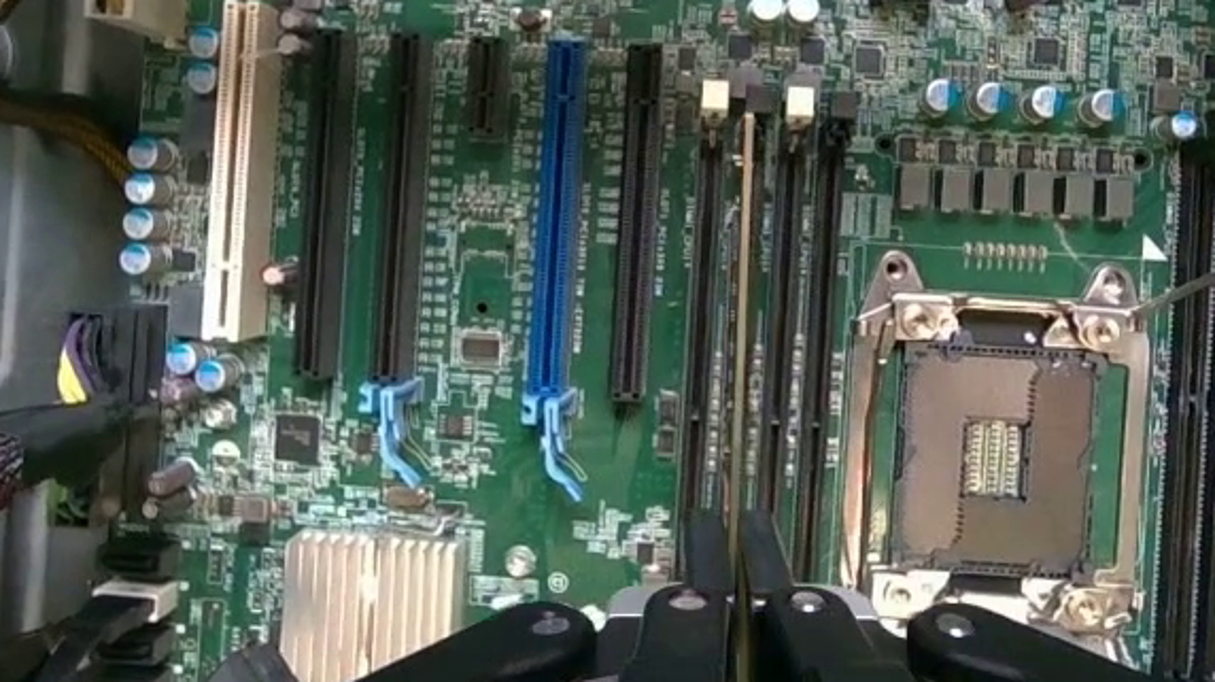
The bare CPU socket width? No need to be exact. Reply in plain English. roughly 5 centimetres
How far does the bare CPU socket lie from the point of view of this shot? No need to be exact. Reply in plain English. 22 centimetres.
